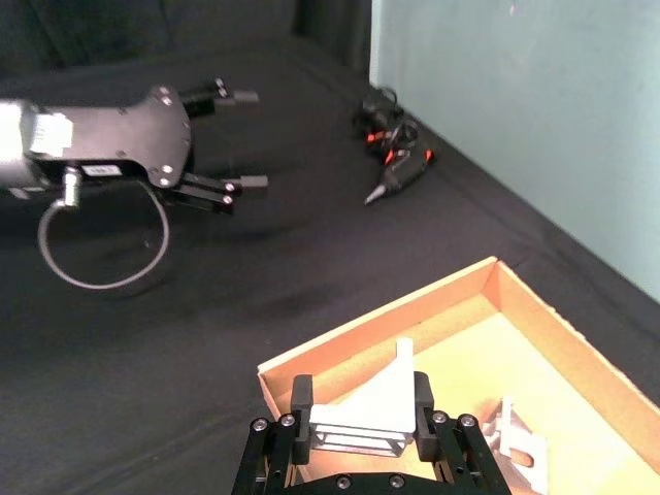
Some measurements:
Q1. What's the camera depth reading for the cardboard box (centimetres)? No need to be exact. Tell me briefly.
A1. That's 31 centimetres.

